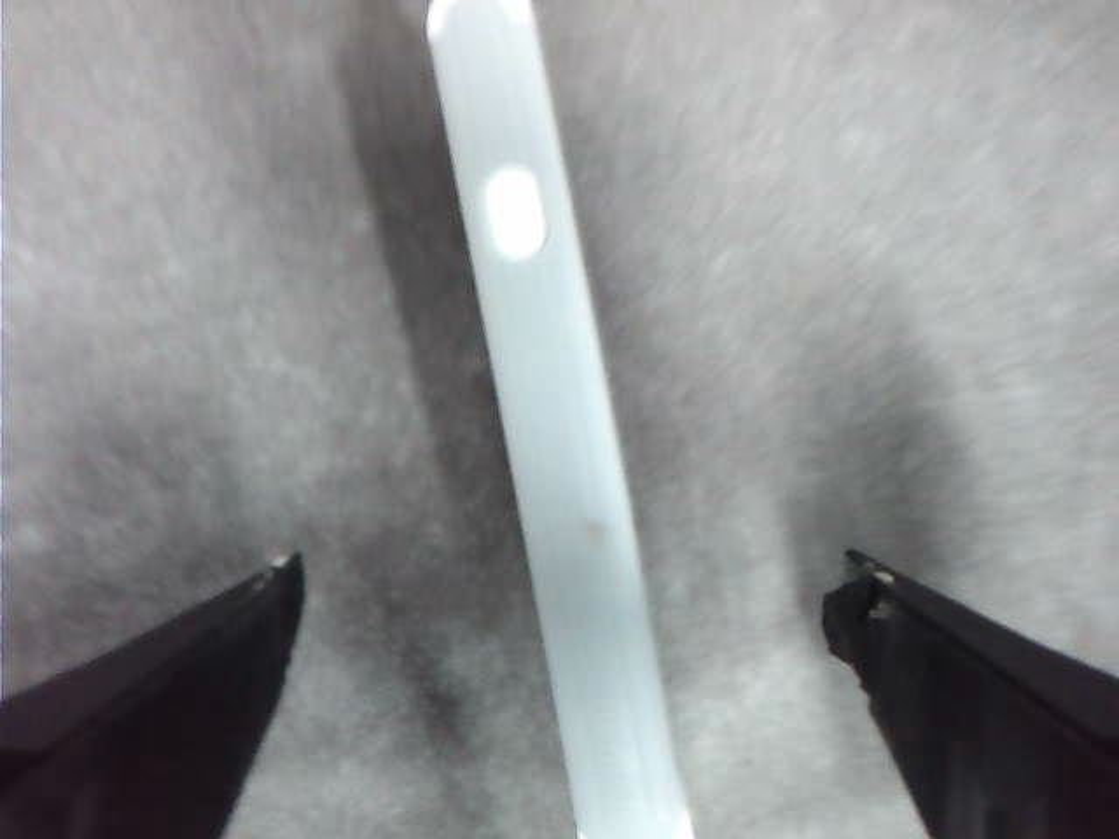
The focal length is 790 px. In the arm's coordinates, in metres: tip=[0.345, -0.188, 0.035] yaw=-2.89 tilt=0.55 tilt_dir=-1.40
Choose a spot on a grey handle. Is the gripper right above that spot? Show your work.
Grey handle: at (562, 525)
Where the gripper would land: (576, 609)
Error right in the picture ≈ -0.003 m
Error up in the picture ≈ 0.014 m
Picture right, in the arm's axes = (cos(yaw), sin(yaw)) = (cos(-2.89), sin(-2.89)) = (-0.969, -0.249)
Picture up, in the arm's axes = (-sin(yaw), cos(yaw)) = (0.249, -0.969)
Move = error right · picture right + error up · picture up = -0.003 · (-0.969, -0.249) + 0.014 · (0.249, -0.969) = (0.006, -0.013) m
Goal = tip + move = (0.345, -0.188) + (0.006, -0.013) = (0.351, -0.201) m
Length of the move = √(0.006² + (-0.013)²) = 0.014 m
Lined up (within 0.02 m)? 0.014 < 0.02, so yes
